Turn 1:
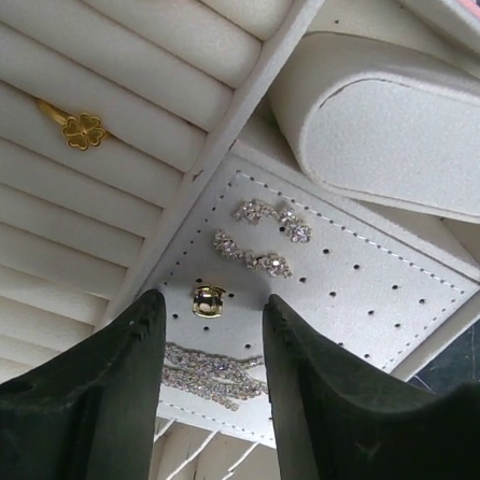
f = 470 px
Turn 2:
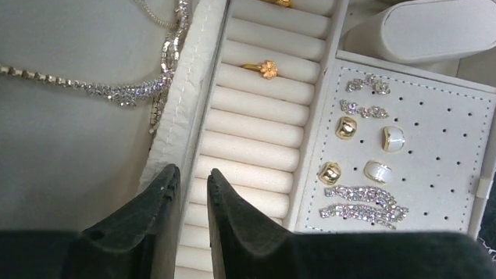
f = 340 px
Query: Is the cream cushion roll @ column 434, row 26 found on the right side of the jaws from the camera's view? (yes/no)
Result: Yes.
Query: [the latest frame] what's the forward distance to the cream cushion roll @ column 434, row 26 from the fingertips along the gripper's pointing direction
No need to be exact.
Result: About 79 millimeters.
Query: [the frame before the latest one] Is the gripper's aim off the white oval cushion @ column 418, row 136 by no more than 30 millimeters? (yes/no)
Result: No.
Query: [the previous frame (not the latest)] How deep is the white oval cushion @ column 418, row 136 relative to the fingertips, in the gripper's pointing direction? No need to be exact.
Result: About 10 millimeters.
